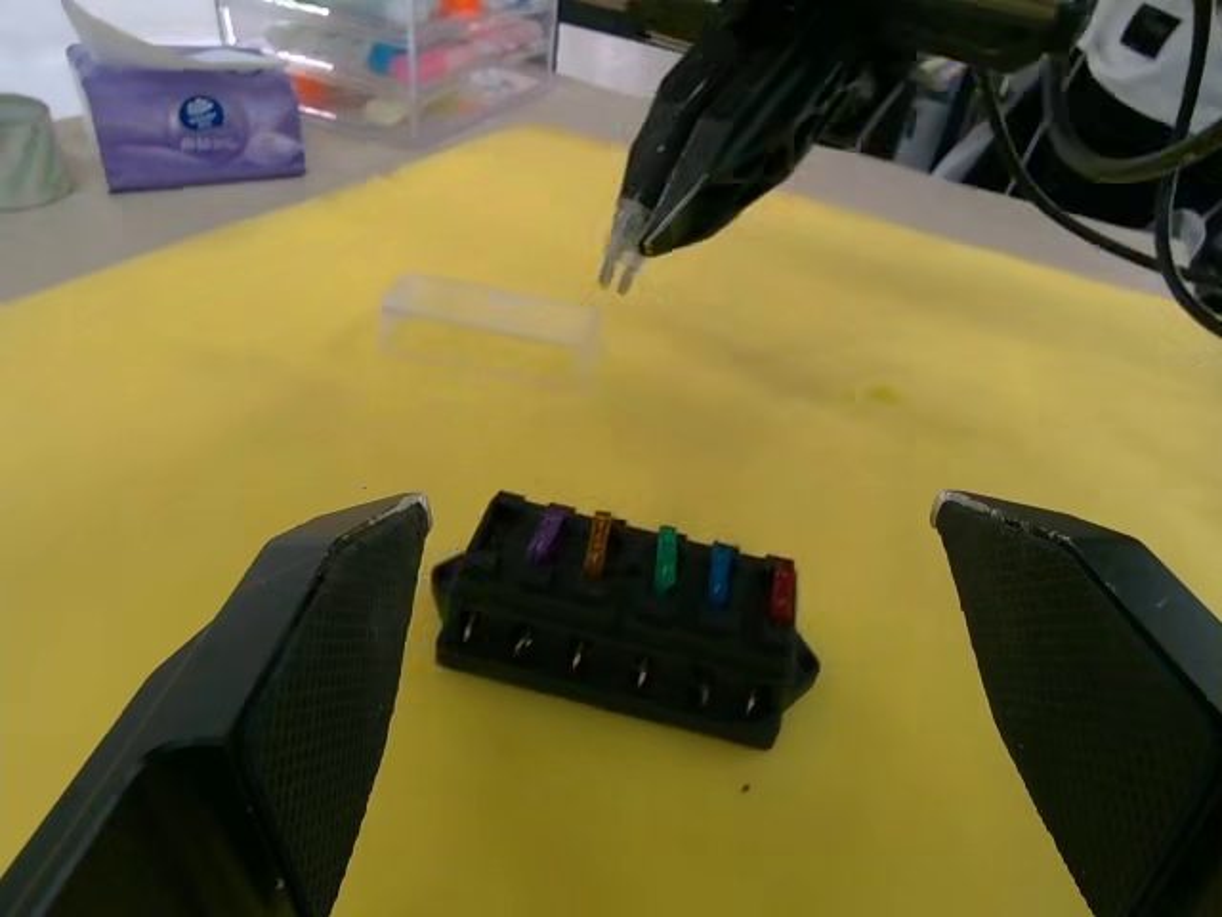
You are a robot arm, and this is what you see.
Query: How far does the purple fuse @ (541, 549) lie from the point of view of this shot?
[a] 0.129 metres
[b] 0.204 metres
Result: [b]
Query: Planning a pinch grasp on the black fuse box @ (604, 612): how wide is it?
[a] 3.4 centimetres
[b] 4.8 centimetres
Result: [b]
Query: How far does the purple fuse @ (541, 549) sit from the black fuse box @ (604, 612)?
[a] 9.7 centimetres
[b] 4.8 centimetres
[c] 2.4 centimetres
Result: [c]
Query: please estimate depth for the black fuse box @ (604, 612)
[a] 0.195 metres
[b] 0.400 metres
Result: [a]
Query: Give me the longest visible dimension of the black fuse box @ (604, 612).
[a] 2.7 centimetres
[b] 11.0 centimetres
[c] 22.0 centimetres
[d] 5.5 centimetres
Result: [b]
